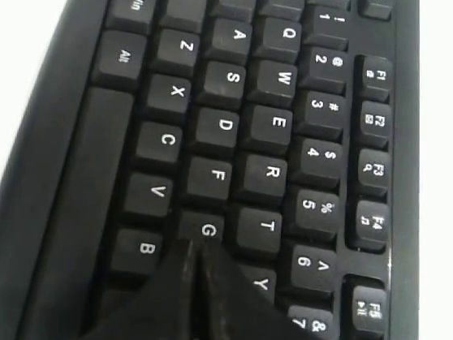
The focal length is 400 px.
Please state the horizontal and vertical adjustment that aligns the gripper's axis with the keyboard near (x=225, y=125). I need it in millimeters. Right: 10 millimeters, up: 41 millimeters
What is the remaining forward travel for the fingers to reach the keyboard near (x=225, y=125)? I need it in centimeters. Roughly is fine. 4 centimeters
